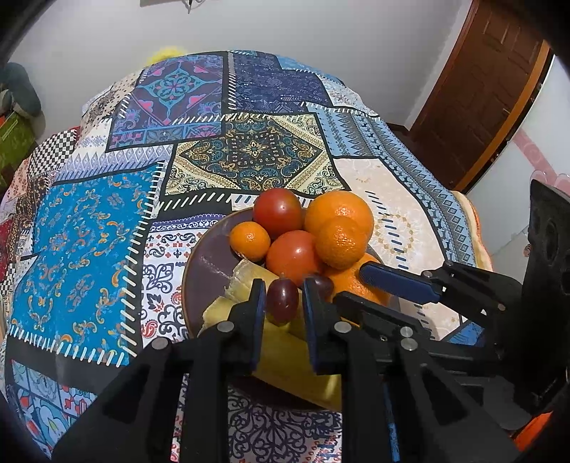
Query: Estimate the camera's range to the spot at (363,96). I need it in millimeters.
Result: 1420
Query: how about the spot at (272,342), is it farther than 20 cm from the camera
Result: no
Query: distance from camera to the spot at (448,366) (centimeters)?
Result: 5.1
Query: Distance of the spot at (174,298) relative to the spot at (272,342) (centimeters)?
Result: 9.0
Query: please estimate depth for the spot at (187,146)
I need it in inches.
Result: 11.1
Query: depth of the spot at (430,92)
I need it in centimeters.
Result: 139.1
